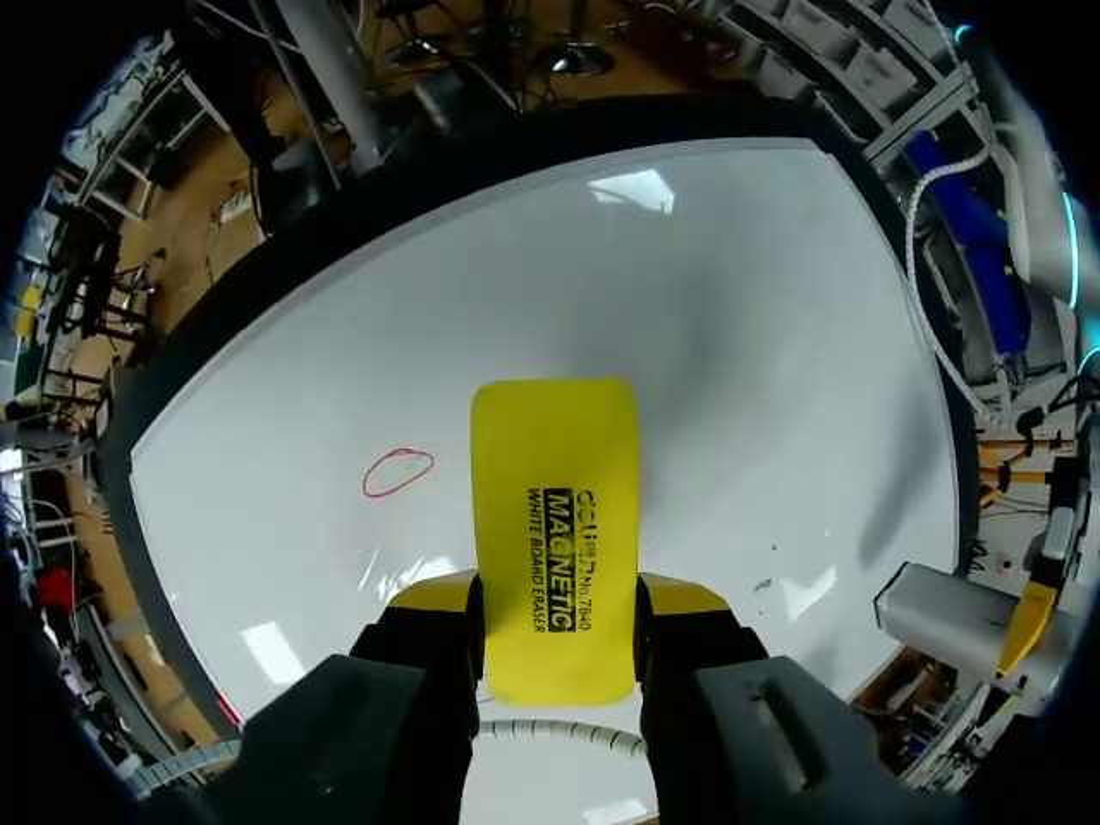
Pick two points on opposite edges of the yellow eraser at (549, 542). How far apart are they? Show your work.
Actual span ≈ 4.3 cm
Endpoints: (476, 542), (636, 542)
Apparent span = 636 − 476 = 160 px
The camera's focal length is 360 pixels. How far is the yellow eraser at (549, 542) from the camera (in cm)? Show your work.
Depth = focal length × actual span ÷ apparent span = 360 × 4.3 ÷ 160 = 9.7 cm
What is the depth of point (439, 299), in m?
0.207
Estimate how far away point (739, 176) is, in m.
0.223
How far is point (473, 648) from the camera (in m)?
0.073
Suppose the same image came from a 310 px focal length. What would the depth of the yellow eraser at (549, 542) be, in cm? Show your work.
Depth = focal length × actual span ÷ apparent span = 310 × 4.3 ÷ 160 = 8.3 cm
